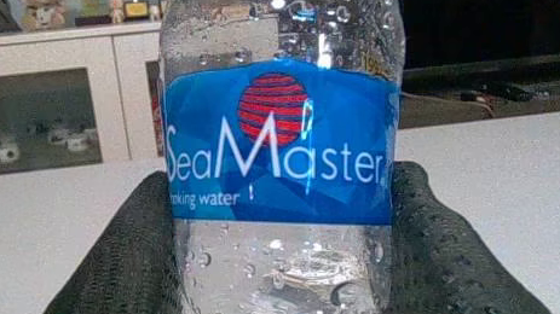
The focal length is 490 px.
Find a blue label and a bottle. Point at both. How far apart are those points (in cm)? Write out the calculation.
Blue label: at (282, 140), depth ≈ 7.8 cm
Bottle: at (282, 42), depth ≈ 8.2 cm
Offset in the image plane ≈ 1.7 cm
Depth offset = 8.2 − 7.8 = 0.4 cm
Straight-line distance = √(offset in the image plane² + depth offset²) = √(1.7² + 0.4²) = 1.7 cm
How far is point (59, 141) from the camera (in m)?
1.125
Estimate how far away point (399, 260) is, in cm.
8.3
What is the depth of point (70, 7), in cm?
124.0
